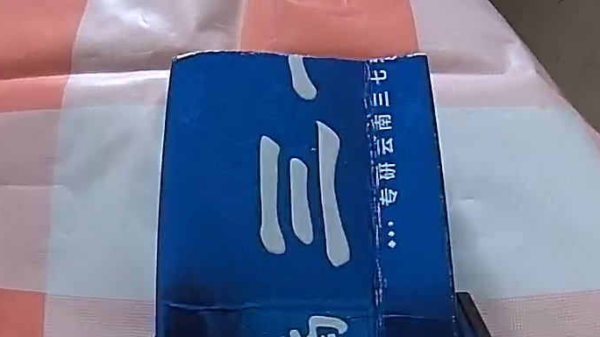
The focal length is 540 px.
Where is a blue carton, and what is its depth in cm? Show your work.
Pixel: (304, 271)
Edges: (156, 324), (453, 313)
Size in pixels = √((453 - 156)² + (324 - 313)²) = 297 px
Actual size ≈ 5.5 cm
Distance = focal length × actual size / size in pixels = 540 × 5.5 / 297 = 10.0 cm
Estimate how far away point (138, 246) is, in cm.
14.0
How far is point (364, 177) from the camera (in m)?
0.11
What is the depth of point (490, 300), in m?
0.13
